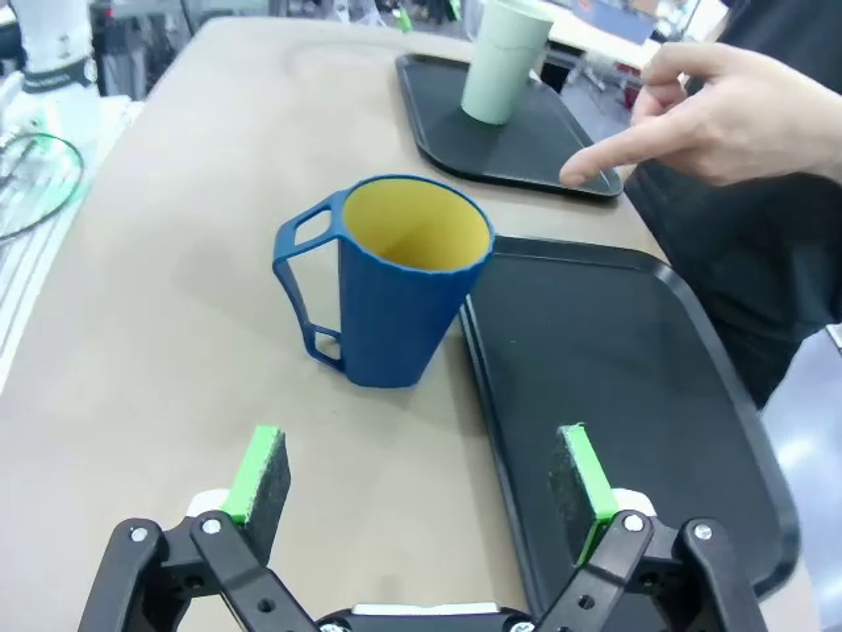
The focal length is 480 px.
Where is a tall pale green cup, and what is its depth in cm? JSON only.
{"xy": [503, 59], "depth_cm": 50.7}
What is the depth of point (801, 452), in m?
1.48
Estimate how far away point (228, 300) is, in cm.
32.2
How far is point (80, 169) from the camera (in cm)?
56.5
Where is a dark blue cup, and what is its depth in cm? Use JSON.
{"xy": [391, 279], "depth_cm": 21.6}
